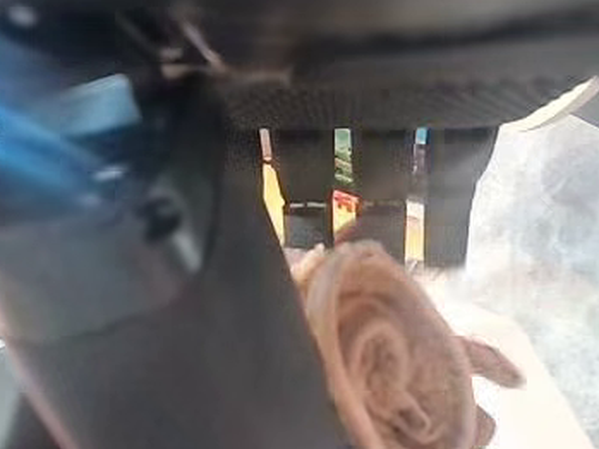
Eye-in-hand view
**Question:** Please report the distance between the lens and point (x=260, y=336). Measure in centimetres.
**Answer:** roughly 6.6 centimetres

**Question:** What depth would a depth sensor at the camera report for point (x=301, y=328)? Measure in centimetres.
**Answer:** roughly 7.4 centimetres

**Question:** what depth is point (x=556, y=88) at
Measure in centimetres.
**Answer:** roughly 6.1 centimetres

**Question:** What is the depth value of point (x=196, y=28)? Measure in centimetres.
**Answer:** roughly 5.4 centimetres

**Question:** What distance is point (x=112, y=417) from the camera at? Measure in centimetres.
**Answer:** roughly 6.2 centimetres

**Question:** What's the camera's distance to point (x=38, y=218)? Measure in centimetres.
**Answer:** roughly 5.2 centimetres

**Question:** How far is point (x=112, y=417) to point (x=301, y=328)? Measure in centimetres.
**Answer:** roughly 2.7 centimetres

